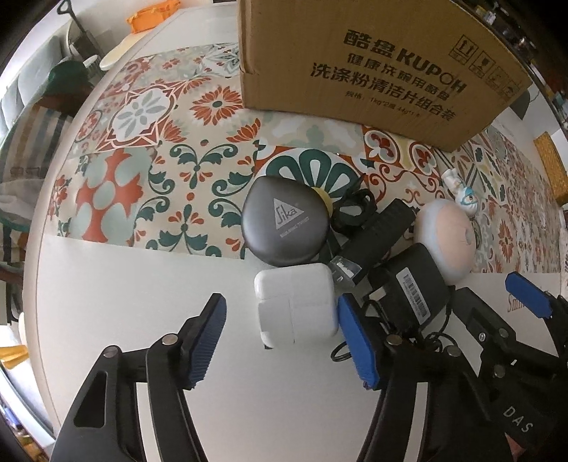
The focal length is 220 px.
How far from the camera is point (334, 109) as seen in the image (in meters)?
0.157

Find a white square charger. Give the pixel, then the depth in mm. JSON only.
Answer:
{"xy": [295, 309], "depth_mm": 111}

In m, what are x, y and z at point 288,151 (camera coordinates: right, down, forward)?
(0.005, -0.071, 0.163)

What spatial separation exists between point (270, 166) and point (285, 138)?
3.0cm

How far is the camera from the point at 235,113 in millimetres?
169

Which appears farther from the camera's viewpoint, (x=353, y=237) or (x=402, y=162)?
(x=402, y=162)

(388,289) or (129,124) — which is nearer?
(388,289)

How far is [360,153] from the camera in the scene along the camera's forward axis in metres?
0.168

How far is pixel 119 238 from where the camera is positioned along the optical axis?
13.8 centimetres

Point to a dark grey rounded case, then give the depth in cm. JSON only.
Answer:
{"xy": [284, 227], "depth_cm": 12.1}

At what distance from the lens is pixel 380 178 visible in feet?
0.540

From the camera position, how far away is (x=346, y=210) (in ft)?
0.509

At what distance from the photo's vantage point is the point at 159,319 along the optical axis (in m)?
0.129

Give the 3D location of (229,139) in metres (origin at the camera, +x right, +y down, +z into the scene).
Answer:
(-0.043, -0.083, 0.162)

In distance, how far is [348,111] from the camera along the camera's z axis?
0.156m

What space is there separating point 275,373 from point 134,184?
0.596 ft

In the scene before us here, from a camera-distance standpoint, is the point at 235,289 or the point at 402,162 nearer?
the point at 235,289

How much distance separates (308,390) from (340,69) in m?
0.225

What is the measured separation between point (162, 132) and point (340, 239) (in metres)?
0.180
